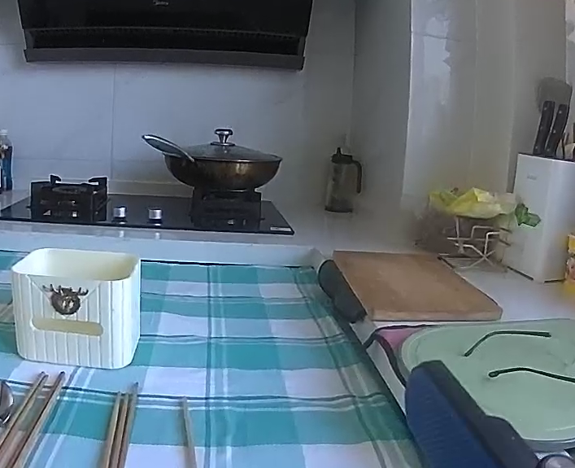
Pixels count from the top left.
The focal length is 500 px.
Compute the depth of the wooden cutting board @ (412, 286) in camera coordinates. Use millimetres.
804 millimetres
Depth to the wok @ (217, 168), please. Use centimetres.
121.8 centimetres
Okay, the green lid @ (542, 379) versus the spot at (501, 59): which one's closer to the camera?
The green lid @ (542, 379)
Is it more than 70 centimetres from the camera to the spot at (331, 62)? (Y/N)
Y
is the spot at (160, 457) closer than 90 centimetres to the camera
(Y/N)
Y
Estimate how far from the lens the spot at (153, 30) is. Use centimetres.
136.4 centimetres
